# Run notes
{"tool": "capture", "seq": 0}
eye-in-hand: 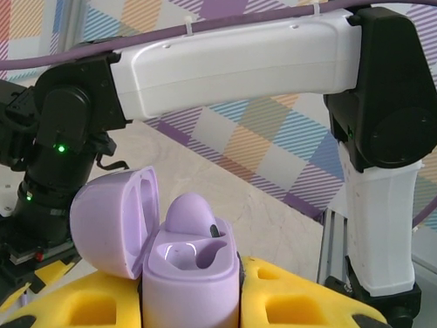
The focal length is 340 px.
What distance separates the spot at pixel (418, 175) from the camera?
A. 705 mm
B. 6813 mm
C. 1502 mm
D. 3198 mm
A
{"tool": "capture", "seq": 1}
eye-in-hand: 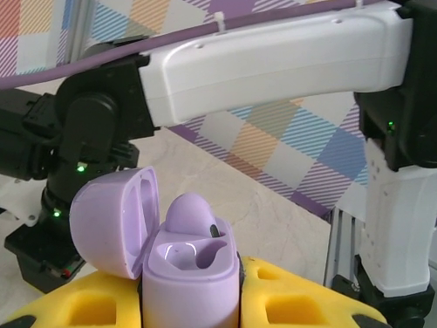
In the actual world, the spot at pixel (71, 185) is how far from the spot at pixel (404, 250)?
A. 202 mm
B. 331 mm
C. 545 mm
B
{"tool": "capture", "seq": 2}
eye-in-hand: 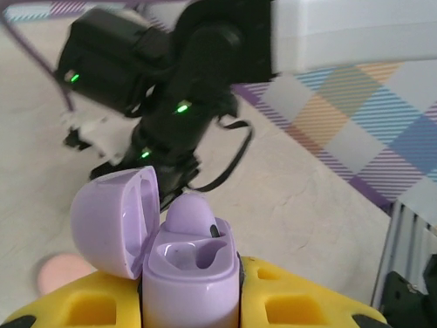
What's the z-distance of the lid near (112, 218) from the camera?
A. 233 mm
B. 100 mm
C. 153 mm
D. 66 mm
D
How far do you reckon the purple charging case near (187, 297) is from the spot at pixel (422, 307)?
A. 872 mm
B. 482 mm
B
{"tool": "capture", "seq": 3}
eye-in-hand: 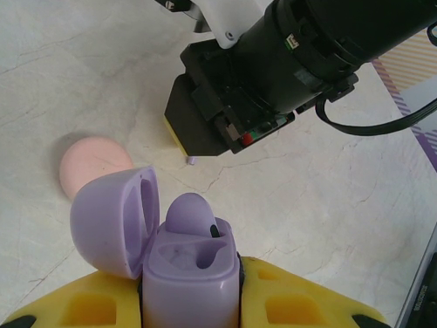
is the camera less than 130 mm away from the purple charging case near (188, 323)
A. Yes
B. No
A
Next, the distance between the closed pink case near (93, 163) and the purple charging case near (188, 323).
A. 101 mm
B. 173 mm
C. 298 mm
B
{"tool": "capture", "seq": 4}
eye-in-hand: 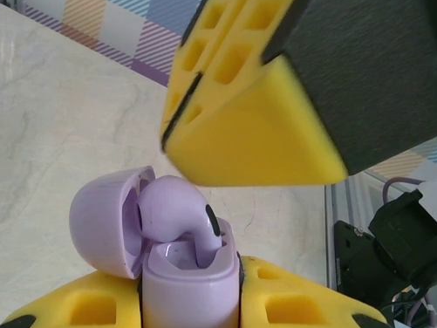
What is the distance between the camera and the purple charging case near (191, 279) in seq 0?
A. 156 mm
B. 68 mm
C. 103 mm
B
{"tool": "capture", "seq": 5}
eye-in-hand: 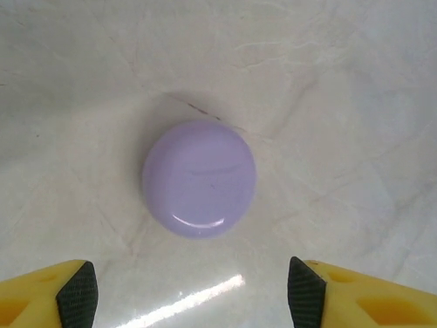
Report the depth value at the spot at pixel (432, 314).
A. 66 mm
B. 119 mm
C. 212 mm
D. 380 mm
A
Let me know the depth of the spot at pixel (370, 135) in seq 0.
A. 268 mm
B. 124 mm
A
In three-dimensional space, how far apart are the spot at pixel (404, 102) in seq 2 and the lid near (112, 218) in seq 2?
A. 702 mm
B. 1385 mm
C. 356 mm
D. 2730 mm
A
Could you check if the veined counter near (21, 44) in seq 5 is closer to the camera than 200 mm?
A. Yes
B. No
A
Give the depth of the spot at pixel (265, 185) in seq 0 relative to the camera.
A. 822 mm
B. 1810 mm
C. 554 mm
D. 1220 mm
A
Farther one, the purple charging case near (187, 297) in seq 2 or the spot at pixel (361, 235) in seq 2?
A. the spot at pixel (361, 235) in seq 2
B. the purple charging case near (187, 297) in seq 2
A
